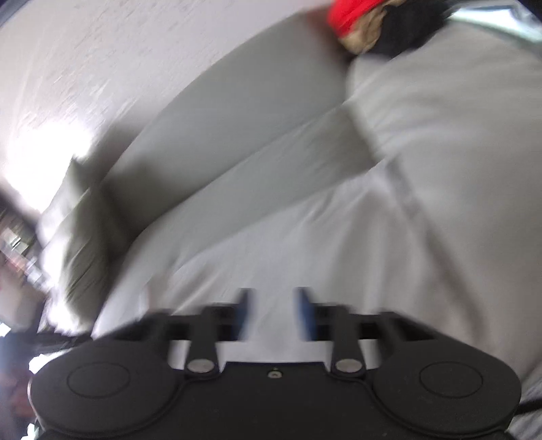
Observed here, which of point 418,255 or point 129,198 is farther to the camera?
point 129,198

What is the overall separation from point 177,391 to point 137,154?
79.7 centimetres

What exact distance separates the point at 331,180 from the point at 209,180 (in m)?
0.416

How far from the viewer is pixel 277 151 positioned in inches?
18.38

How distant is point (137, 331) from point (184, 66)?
70.3cm

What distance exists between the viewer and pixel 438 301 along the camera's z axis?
144mm

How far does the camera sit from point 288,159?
16.44 inches

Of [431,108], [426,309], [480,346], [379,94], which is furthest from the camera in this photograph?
[379,94]

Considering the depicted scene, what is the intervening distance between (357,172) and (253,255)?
6.37 inches

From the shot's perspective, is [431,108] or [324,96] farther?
[324,96]

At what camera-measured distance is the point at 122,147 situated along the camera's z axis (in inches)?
29.59

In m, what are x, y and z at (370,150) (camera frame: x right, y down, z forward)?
(0.120, -0.110, 0.300)

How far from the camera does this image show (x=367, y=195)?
25.2cm

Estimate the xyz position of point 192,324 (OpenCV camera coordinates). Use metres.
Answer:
(-0.029, 0.030, 0.078)

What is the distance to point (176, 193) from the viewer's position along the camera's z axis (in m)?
0.693

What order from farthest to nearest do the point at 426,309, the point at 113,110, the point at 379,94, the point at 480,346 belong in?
the point at 113,110, the point at 379,94, the point at 426,309, the point at 480,346

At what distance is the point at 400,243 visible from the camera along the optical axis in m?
0.193

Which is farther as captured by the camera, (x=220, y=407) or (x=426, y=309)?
(x=426, y=309)

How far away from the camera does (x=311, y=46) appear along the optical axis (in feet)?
1.315

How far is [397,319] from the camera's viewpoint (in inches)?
3.18

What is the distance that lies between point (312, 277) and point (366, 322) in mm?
146

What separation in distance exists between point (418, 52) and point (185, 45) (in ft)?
1.842

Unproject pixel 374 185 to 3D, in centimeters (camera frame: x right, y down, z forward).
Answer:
(10.5, -5.4, 25.6)
